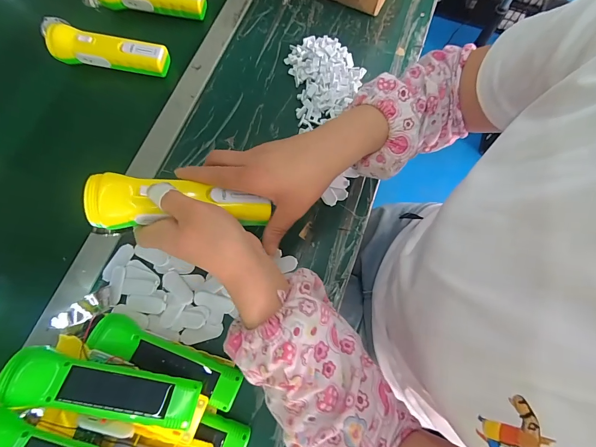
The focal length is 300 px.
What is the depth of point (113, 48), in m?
0.441
